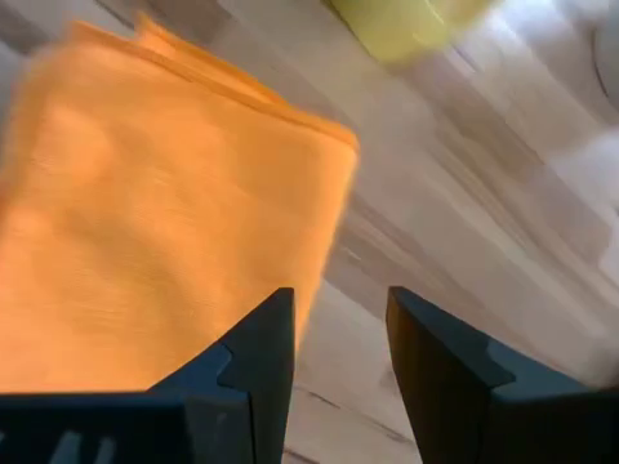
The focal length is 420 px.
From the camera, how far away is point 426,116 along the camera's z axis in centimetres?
27.4

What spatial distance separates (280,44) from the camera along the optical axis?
24.0 centimetres

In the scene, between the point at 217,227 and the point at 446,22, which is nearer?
the point at 217,227

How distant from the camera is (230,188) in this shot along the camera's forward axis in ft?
0.708

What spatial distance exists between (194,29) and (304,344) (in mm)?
186

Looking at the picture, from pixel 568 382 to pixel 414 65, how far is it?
0.250 meters

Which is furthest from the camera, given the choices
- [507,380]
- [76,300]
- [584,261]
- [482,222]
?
[584,261]

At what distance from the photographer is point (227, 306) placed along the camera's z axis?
0.695 ft

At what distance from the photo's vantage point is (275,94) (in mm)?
234

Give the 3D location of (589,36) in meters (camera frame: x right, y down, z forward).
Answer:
(0.220, -0.154, 0.328)

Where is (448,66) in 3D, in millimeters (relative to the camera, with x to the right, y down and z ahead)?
(93, -111, 281)

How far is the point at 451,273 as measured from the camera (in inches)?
11.03

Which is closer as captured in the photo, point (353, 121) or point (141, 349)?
point (141, 349)

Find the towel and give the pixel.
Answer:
[132, 221]

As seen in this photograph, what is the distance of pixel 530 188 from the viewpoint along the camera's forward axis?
0.306m

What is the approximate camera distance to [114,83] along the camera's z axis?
19.8cm

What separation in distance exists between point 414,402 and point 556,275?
280 mm

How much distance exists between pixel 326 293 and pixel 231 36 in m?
0.155
